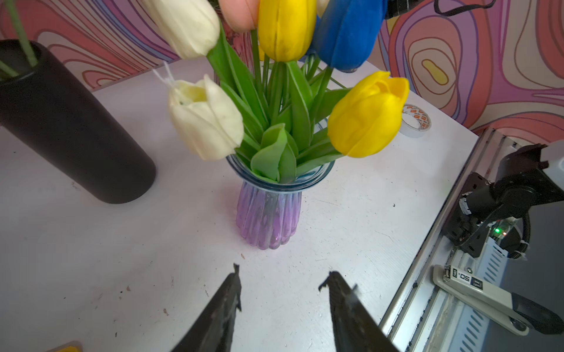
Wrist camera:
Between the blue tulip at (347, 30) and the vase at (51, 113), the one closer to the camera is the blue tulip.
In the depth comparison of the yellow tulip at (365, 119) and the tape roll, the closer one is the yellow tulip.
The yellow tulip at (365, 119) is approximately three centimetres in width.
